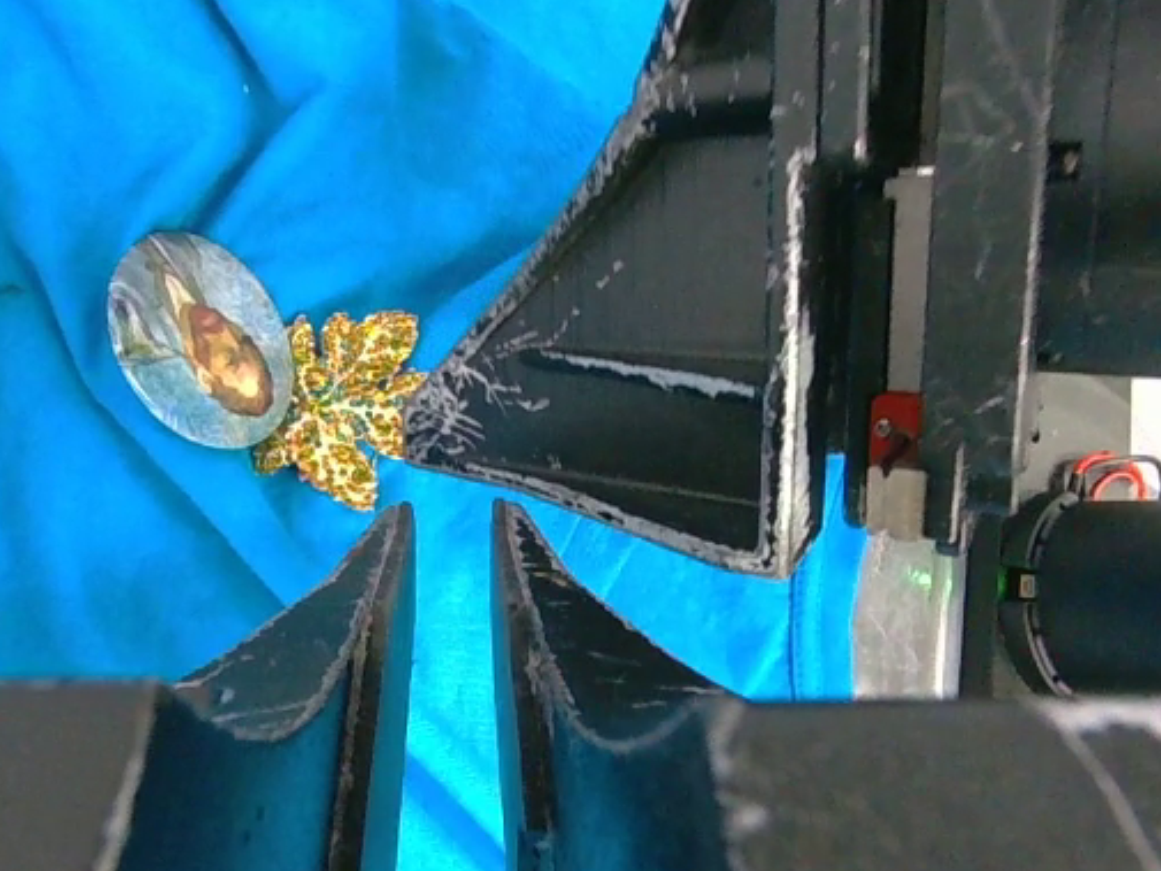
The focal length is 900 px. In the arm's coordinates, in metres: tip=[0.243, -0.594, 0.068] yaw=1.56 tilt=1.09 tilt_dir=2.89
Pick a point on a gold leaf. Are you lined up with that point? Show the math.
Gold leaf: pixel (339, 407)
Where the gripper would land, going straight down: (368, 532)
Gap right in the picture: about -0.006 m
Gap up in the picture: about 0.027 m
Picture right, in the arm's axes = (cos(yaw), sin(yaw)) = (cos(1.56), sin(1.56)) = (0.011, 1.000)
Picture up, in the arm's axes = (-sin(yaw), cos(yaw)) = (-1.000, 0.011)
Move = gap right * picture right + gap up * picture up = -0.006 * (0.011, 1.000) + 0.027 * (-1.000, 0.011) = (-0.027, -0.006) m
New position = tip + move = (0.243, -0.594) + (-0.027, -0.006) = (0.216, -0.600) m
Distance to move = sqrt((-0.027)^2 + (-0.006)^2) = 0.028 m
Lined up (within 0.02 m)? 0.028 >= 0.02, so no
